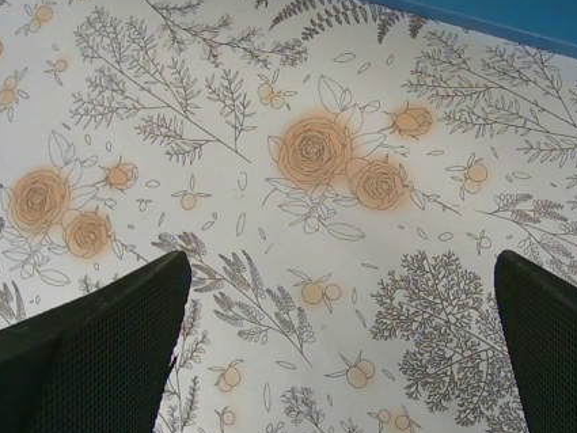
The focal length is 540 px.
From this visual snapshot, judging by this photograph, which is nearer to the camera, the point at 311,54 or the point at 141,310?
the point at 141,310

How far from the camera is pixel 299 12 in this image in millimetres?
315

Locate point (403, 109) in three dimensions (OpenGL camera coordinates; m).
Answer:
(0.063, 0.059, -0.286)

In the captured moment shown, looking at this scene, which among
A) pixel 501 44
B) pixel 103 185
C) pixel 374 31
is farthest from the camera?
pixel 103 185

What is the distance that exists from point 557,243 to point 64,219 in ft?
0.908

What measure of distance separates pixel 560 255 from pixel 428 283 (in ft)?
0.217

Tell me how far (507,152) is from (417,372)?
0.397 feet

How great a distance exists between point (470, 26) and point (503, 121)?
0.188 feet

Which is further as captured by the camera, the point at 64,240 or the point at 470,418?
the point at 64,240

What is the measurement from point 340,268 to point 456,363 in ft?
0.246

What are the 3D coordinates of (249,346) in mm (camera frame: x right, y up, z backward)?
(-20, -68, -286)

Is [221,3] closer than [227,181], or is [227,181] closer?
[227,181]

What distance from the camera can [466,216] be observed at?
26.7 cm

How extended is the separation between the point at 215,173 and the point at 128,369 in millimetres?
205

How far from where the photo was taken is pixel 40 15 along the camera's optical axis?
1.201ft

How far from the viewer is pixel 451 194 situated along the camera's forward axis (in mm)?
271

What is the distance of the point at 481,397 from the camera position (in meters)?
0.250

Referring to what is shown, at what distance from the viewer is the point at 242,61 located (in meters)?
0.319

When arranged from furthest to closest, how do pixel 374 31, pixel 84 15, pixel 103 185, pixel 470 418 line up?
pixel 84 15 → pixel 103 185 → pixel 374 31 → pixel 470 418

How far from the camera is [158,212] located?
1.033 feet

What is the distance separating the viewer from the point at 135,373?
0.117 meters

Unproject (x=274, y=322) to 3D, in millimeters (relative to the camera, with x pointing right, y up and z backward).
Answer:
(-6, -55, -284)

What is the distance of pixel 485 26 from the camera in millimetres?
275
